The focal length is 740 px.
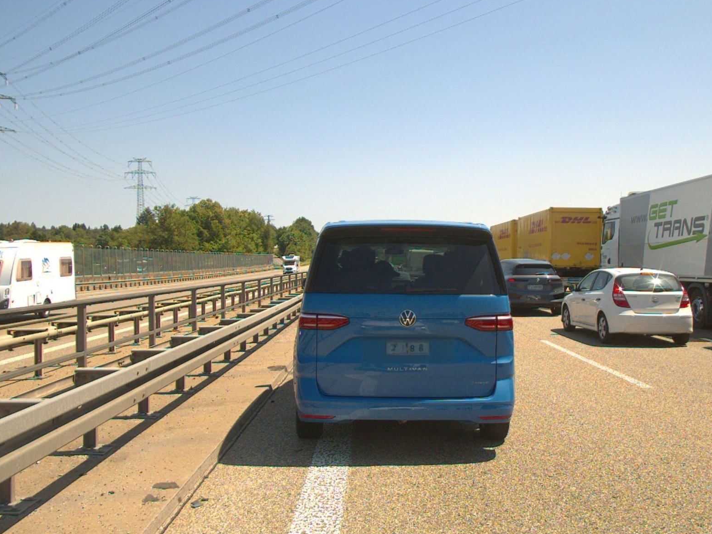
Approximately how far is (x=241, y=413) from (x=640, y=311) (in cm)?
964

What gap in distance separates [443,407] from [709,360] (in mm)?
8106

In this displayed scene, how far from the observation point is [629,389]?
30.0 ft

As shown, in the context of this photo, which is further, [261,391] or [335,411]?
[261,391]

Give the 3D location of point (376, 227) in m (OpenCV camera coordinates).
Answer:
(0.16, -0.30, 5.83)

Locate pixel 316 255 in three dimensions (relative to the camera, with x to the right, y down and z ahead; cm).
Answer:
(-32, -9, 604)

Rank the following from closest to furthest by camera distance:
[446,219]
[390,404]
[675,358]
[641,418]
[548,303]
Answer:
[390,404] → [446,219] → [641,418] → [675,358] → [548,303]

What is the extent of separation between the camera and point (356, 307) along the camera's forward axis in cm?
582

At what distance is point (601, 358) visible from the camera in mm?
12203

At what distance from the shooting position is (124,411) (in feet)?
17.7

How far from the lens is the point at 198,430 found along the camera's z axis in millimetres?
6533

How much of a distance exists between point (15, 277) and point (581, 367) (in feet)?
66.5

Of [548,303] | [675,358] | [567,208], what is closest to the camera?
[675,358]

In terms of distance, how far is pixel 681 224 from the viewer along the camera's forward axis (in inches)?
752

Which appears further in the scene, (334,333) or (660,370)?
(660,370)

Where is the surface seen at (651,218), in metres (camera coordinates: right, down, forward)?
(8.64, -1.35, 21.18)

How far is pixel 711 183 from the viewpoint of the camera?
688 inches

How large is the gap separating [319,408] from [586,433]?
2634 millimetres

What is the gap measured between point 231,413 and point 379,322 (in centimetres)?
220

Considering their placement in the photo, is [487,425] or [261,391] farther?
[261,391]

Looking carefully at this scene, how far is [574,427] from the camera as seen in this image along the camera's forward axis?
6.87m

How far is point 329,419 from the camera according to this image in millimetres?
5604

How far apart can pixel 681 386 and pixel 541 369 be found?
2119 mm
